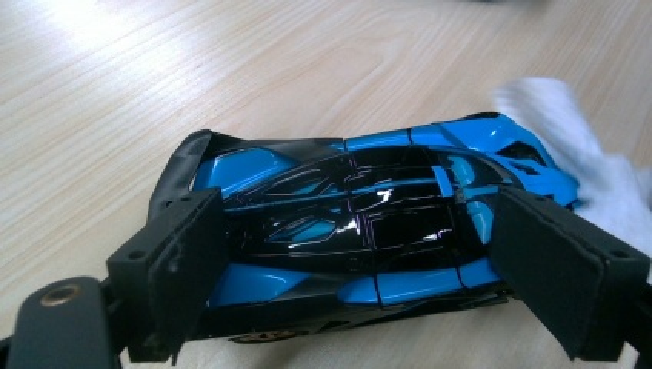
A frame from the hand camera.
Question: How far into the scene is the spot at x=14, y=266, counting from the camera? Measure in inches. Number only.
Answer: 5.1

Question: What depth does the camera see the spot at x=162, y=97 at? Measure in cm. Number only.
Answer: 17.5

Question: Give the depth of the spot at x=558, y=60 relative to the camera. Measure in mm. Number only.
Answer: 182

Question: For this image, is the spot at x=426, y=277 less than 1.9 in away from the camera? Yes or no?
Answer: No.

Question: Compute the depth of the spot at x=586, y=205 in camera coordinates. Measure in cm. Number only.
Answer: 11.0

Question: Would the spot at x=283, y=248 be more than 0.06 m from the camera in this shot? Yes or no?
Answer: Yes.

